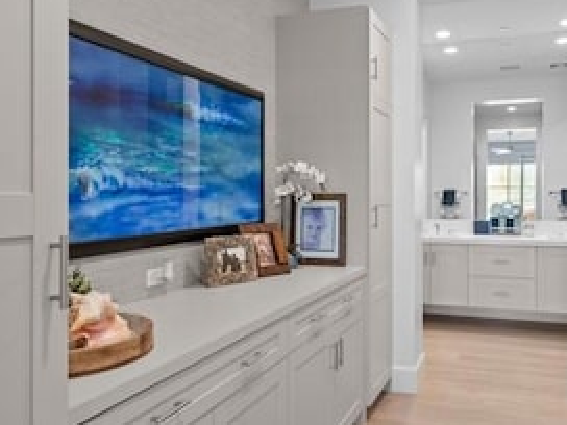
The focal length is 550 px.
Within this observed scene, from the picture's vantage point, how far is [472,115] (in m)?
5.48

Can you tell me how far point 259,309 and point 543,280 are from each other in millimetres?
3612

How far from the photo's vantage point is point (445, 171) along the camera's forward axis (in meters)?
5.61

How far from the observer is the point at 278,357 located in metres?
1.86

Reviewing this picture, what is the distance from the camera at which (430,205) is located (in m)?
5.72

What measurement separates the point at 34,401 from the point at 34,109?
47cm

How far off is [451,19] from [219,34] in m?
2.33

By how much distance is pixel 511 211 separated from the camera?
17.2ft

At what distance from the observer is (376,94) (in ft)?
10.0

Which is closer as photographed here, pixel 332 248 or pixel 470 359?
pixel 332 248

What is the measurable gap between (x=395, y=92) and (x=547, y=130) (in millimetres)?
2578

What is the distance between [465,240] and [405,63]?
6.98 ft

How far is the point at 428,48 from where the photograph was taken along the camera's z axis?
4703 mm

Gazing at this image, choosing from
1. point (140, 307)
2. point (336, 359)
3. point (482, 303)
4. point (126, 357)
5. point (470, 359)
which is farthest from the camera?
point (482, 303)

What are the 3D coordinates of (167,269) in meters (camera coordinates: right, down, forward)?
(-0.44, 0.22, 2.19)

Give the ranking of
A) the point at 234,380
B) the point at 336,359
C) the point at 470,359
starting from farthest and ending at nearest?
the point at 470,359
the point at 336,359
the point at 234,380

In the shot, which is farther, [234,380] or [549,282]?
[549,282]

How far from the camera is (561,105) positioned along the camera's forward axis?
508cm

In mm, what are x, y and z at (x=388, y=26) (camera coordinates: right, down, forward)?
(682, -1189, 3385)

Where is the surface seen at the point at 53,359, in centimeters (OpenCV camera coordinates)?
(-38, 25, 97)

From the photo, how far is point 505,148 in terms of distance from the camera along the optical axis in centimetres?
537

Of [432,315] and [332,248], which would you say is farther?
[432,315]

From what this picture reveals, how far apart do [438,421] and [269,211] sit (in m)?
1.47
